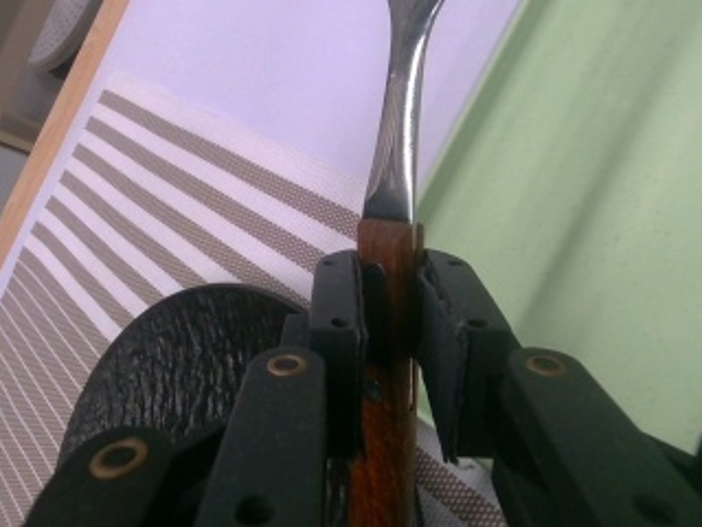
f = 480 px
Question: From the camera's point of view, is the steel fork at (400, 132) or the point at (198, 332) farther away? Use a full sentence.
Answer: Ranking the point at (198, 332) and the steel fork at (400, 132) by depth, the farther comes out as the point at (198, 332).

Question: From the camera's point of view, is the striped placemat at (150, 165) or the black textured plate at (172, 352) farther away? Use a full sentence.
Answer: Ranking the black textured plate at (172, 352) and the striped placemat at (150, 165) by depth, the farther comes out as the striped placemat.

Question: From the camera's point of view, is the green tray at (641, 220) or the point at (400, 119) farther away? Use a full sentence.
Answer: Ranking the point at (400, 119) and the green tray at (641, 220) by depth, the farther comes out as the green tray at (641, 220).

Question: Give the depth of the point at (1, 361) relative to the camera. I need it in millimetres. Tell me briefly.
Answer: The point at (1, 361) is at a depth of 343 mm.

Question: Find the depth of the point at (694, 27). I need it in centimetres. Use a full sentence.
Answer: The camera is separated from the point at (694, 27) by 15.9 cm.

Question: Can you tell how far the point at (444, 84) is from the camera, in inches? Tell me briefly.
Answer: The point at (444, 84) sits 8.1 in from the camera.

